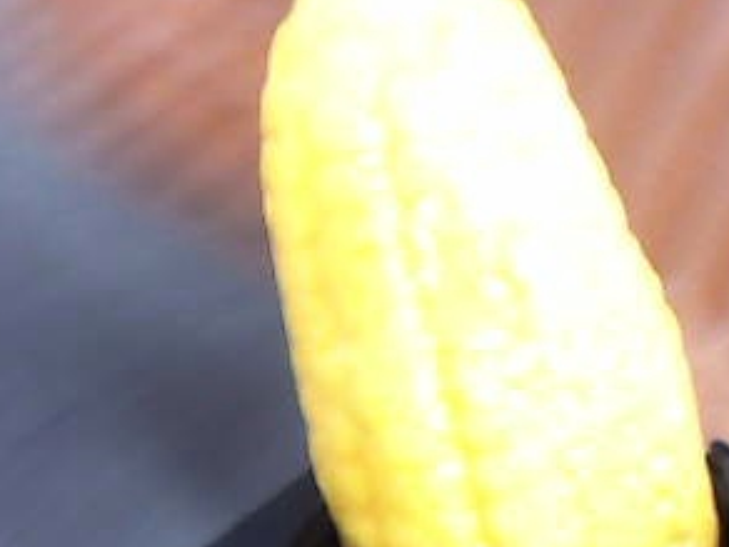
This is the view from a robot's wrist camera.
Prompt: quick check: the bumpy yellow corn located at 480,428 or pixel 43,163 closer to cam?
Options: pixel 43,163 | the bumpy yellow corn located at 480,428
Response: the bumpy yellow corn located at 480,428

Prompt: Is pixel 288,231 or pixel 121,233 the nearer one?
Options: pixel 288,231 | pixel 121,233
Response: pixel 288,231

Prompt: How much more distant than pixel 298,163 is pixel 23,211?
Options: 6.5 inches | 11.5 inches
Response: 11.5 inches

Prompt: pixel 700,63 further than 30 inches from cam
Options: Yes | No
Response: No

